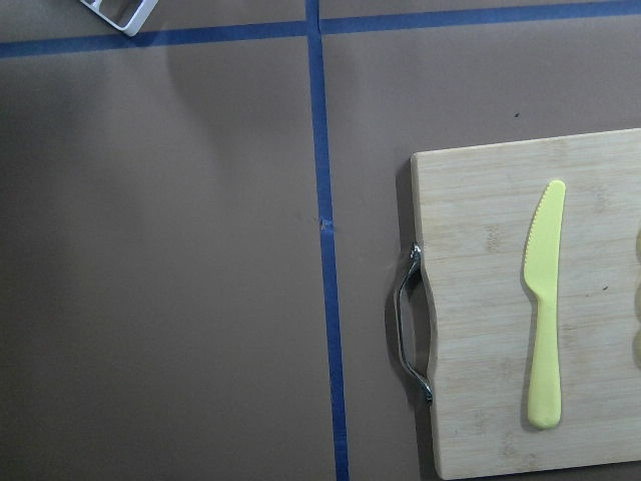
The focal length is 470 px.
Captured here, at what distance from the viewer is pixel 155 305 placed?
1.087ft

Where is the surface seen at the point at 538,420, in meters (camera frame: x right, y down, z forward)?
(0.154, 0.126, 0.330)

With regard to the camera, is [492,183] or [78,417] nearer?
[492,183]

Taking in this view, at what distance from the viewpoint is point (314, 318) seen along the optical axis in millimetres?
335

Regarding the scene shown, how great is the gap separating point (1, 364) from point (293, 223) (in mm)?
233

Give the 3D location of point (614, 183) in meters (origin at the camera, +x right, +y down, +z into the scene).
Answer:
(0.198, -0.040, 0.313)

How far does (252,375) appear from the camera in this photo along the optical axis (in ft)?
1.111

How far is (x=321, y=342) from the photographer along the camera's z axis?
33.7 cm

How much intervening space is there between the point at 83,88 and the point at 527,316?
1.119ft

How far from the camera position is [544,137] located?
1.058 feet

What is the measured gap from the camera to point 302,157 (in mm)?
322

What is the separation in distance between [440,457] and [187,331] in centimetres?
20.2

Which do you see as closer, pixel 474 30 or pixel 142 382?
pixel 474 30

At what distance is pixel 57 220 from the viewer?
0.323 metres

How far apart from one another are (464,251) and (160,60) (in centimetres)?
24.2

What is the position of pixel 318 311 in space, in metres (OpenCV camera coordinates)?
(-0.001, 0.049, 0.334)

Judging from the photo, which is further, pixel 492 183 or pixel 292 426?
pixel 292 426

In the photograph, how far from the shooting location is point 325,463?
0.347 meters

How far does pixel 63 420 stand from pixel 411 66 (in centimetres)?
35.2

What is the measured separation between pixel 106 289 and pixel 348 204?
0.592 ft

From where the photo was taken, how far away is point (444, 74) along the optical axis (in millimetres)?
317
